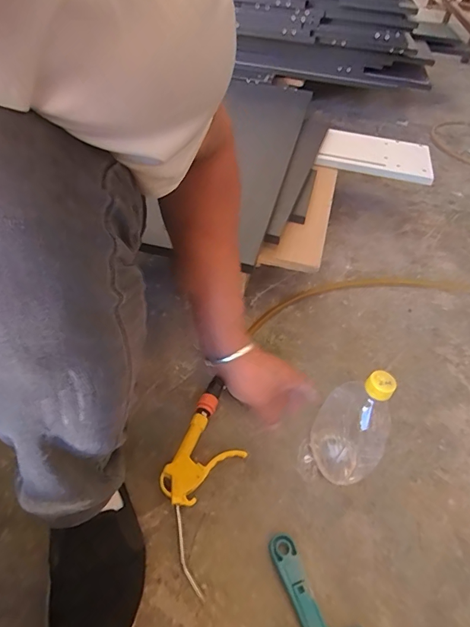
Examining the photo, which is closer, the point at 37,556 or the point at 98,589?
the point at 98,589

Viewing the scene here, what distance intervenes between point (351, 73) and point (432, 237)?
0.725 meters

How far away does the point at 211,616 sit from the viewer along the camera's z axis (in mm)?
448

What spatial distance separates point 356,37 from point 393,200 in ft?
1.868

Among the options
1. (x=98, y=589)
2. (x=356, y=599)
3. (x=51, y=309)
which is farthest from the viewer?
(x=356, y=599)

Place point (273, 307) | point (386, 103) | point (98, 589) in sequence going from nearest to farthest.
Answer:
point (98, 589) → point (273, 307) → point (386, 103)

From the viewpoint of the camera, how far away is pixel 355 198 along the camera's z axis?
110.7cm

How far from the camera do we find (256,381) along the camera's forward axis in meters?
0.454

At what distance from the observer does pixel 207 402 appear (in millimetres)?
611

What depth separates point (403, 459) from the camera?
0.596 meters

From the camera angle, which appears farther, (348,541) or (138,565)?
(348,541)

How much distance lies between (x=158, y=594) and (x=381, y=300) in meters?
0.643

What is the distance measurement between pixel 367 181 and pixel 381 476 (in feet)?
2.818

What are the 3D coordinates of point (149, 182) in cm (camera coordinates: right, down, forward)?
(-5.8, -8.8, 27.5)

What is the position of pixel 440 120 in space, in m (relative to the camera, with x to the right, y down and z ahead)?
(0.795, -0.749, 1.583)

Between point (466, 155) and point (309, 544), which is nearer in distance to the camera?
point (309, 544)

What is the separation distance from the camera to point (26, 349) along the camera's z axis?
0.603 feet

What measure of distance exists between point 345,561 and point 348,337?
1.240ft

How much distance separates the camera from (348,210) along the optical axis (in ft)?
3.511

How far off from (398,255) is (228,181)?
2.171ft

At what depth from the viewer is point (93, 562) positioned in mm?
436

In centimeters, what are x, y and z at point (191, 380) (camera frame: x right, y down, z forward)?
(-7.0, 10.9, 66.3)

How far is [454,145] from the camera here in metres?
1.414
